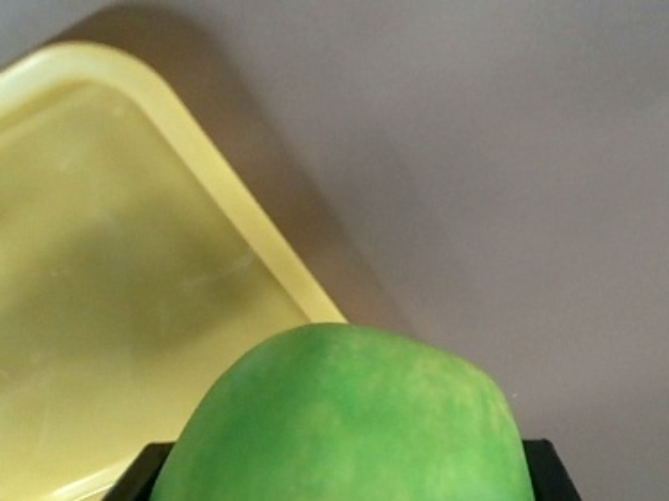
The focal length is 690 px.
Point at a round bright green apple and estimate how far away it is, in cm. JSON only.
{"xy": [345, 494], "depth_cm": 10.4}
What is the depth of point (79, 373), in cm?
37.5
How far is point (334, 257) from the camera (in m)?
0.35
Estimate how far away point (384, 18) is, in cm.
28.3
